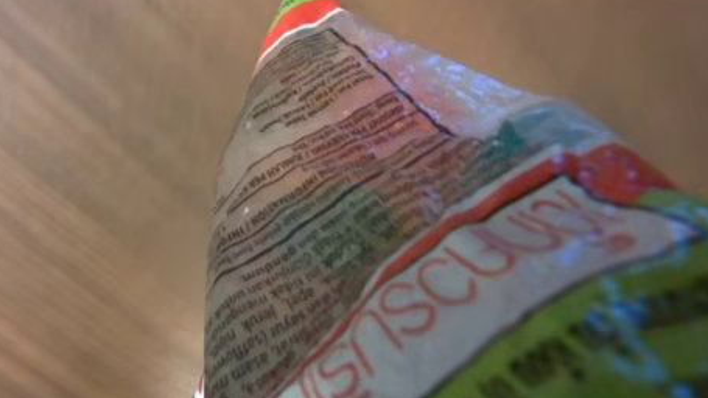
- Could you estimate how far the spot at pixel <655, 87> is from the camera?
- 289mm.
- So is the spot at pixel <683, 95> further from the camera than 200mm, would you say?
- Yes.
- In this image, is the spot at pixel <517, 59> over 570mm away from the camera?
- No.
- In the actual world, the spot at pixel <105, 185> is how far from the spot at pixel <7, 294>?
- 96mm.
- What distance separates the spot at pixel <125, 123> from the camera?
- 258mm.
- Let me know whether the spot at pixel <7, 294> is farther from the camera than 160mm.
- Yes.
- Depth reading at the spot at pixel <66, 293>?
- 286mm.
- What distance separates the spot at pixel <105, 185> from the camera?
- 267mm.
